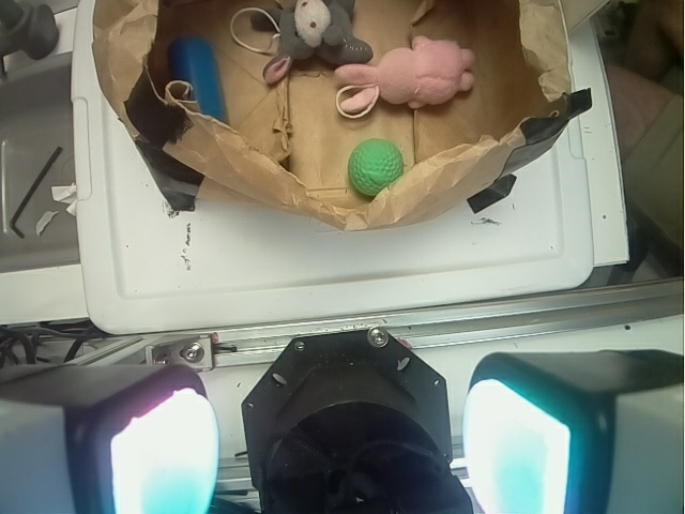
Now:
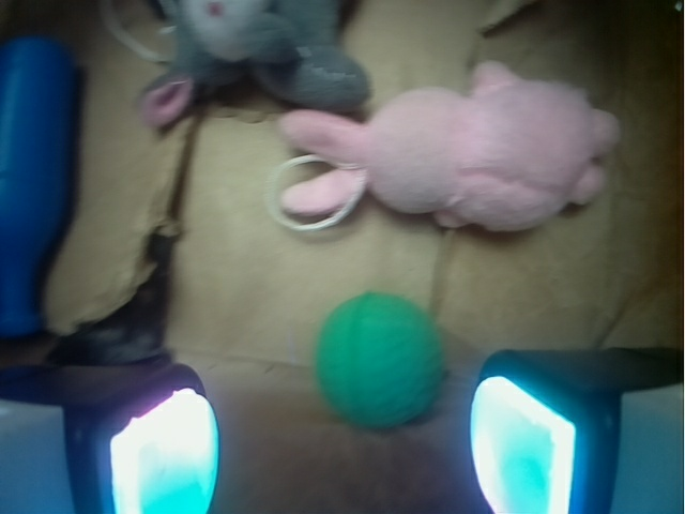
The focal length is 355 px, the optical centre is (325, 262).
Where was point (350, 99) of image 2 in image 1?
[366, 57]
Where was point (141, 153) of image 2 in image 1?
[260, 98]
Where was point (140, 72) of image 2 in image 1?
[248, 58]
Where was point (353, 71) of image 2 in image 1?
[365, 46]
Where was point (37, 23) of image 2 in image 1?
[170, 34]
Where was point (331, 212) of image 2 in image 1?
[365, 107]
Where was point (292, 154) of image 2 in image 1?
[339, 87]
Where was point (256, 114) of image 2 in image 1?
[316, 72]
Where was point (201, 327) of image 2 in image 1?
[310, 175]
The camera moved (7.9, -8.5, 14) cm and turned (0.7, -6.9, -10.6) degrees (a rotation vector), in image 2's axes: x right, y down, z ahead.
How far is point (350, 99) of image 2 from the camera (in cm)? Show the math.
Same point in image 1: (366, 57)
Lens distortion: small
Corrected for the turn = (366, 57) rotated by (-0.7, 6.9, 10.6) degrees = (447, 72)
Disparity in x = 447 - 350 = 97 px
Pixels from centre = 447 - 325 = 122 px
Depth = (focal length * move right - pixels from centre * move ahead) / disparity = (355 * 7.9 - 122 * 14) / 97 = (2804.5 - 1708) / 97 = 1096.5 / 97 = 11.3 cm
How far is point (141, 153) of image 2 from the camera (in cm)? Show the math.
Same point in image 1: (260, 98)
Lens distortion: small
Corrected for the turn = (260, 98) rotated by (-0.7, 6.9, 10.6) degrees = (334, 100)
Disparity in x = 334 - 141 = 193 px
Pixels from centre = 334 - 325 = 9 px
Depth = (focal length * move right - pixels from centre * move ahead) / disparity = (355 * 7.9 - 9 * 14) / 193 = (2804.5 - 126) / 193 = 2678.5 / 193 = 13.9 cm
